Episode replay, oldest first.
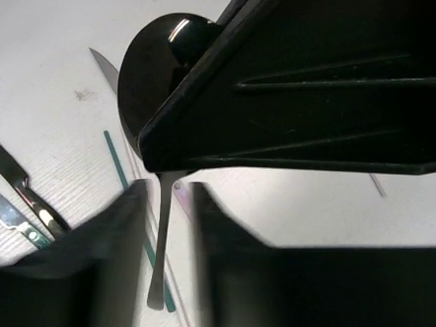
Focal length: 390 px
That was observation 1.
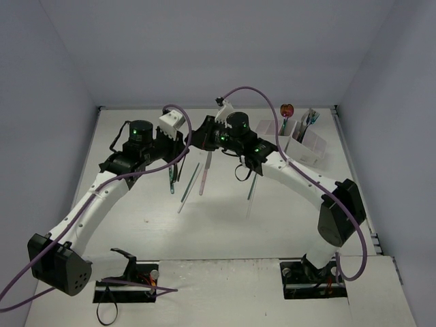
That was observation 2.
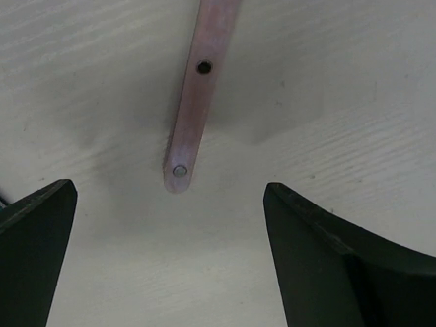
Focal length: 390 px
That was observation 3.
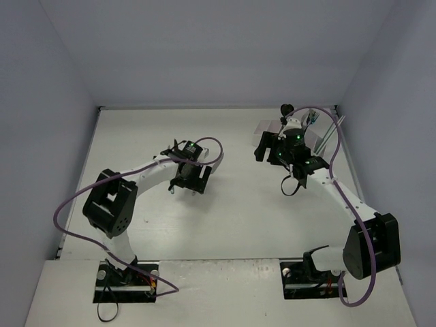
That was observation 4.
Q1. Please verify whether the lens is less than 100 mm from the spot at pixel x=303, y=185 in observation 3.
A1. no

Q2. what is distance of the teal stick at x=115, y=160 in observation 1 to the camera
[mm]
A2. 381 mm

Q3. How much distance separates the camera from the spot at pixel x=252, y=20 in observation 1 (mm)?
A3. 86 mm

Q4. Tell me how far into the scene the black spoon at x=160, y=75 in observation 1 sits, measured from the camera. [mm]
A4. 120 mm

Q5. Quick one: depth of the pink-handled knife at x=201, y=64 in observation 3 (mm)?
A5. 141 mm

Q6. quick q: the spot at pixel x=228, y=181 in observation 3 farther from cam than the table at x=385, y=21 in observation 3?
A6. yes

